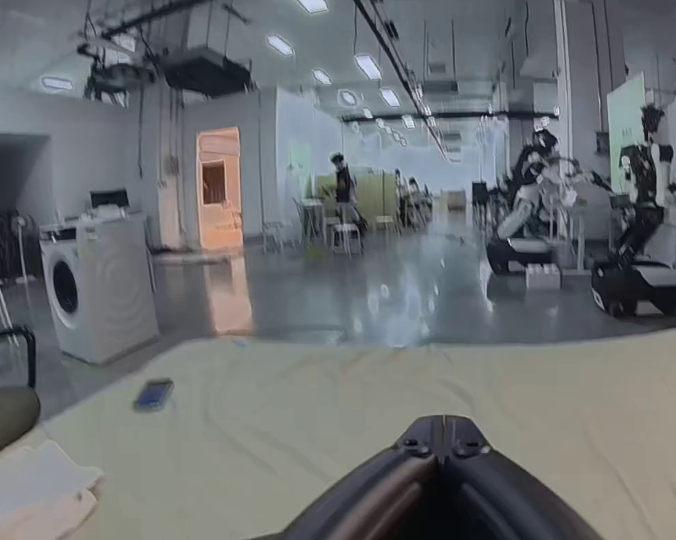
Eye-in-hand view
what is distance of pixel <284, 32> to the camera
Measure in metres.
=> About 6.63 m.
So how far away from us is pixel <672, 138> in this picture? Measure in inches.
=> About 97 in.
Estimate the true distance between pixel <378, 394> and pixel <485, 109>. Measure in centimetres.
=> About 717 cm.
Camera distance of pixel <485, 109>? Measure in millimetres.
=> About 6580 mm.
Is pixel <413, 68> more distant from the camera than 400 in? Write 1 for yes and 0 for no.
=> 0
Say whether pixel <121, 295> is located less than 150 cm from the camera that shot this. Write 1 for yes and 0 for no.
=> 0
